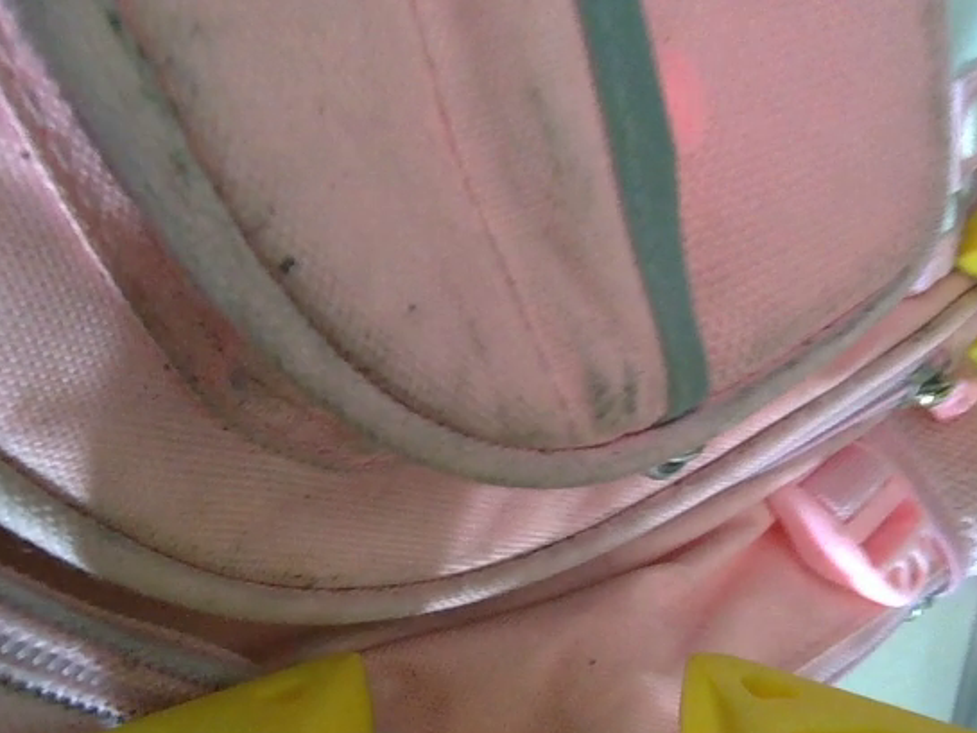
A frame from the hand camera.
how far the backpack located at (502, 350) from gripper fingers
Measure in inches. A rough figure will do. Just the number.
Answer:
2
